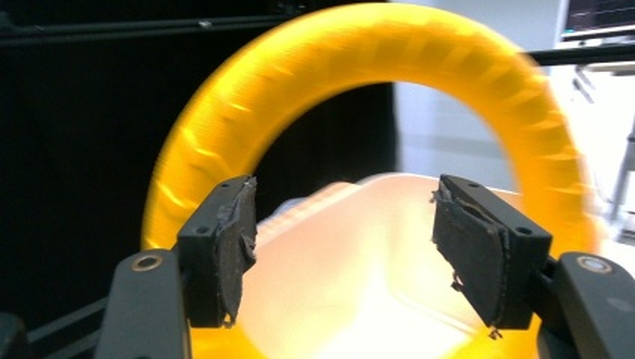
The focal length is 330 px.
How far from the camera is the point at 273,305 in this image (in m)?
0.262

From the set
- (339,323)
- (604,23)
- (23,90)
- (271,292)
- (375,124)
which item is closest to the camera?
(271,292)

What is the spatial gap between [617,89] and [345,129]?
1095 millimetres

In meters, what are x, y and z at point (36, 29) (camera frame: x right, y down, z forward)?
(-0.667, -0.358, 0.771)

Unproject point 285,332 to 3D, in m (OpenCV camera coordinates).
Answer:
(-0.027, 0.130, 0.275)

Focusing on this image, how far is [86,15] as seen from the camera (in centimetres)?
88.3

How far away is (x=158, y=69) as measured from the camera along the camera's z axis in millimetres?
1034

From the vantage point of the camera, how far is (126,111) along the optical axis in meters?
0.998

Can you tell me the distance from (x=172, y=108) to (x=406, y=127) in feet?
4.104

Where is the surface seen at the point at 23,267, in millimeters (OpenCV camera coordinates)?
(-812, 244, 895)

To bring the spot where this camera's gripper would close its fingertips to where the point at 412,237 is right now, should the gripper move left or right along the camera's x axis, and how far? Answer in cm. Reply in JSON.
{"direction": "right", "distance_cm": 9.5}

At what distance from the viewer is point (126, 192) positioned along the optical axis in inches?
41.33

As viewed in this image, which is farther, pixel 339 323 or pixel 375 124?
pixel 375 124

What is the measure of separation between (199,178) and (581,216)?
19.0cm

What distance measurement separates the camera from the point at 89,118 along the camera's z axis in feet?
3.064

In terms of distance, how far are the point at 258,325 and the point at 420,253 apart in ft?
0.618

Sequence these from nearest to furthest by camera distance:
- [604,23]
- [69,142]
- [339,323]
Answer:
[339,323] → [69,142] → [604,23]

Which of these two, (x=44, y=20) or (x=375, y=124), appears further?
(x=375, y=124)

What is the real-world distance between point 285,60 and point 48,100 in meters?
1.013

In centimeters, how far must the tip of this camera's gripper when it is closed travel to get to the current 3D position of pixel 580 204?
13.7

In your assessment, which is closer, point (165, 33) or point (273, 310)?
point (273, 310)

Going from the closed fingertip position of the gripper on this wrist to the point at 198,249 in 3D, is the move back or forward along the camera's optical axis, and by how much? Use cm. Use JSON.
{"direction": "back", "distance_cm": 3.9}

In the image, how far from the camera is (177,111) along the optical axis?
1.114 meters

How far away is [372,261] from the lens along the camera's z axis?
13.90 inches

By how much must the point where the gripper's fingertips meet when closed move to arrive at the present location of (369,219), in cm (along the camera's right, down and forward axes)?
(4.5, 3.5, 22.6)

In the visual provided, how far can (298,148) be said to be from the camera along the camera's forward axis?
150.8 cm

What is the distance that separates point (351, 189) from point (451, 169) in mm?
1649
